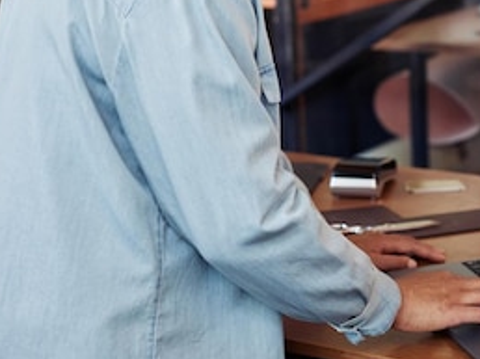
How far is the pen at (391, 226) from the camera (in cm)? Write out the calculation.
Opposite edges: (333, 228), (438, 224)
Physical size across the view ≈ 16.6 cm
Size in the image = √((438 − 333)² + (228 − 224)²) = 105 px
Focal length ≈ 1510 px
Depth = focal length × physical size ÷ size in the image = 1510 × 16.6 ÷ 105 = 238.7 cm
